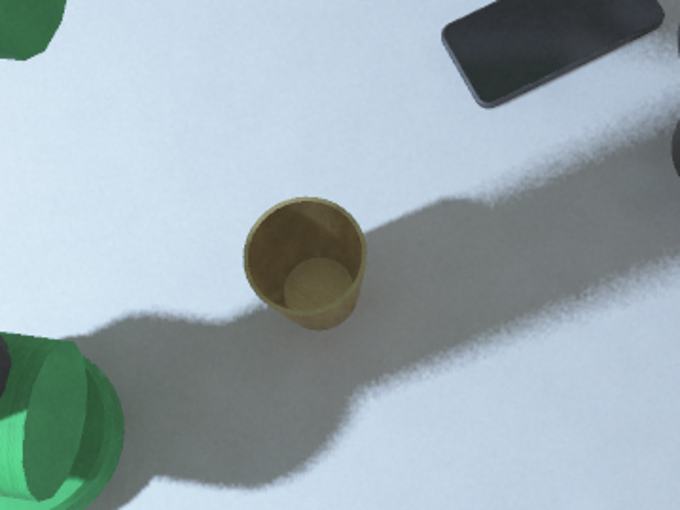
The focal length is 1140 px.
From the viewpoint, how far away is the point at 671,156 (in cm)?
79.9

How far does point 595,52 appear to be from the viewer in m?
0.820

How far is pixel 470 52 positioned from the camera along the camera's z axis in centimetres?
82.9

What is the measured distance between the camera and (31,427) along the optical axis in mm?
635

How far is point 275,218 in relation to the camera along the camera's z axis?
0.733 metres

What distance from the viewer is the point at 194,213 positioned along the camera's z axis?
81.9 cm

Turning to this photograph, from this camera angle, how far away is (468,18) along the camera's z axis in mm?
838

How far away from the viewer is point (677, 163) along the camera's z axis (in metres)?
0.789
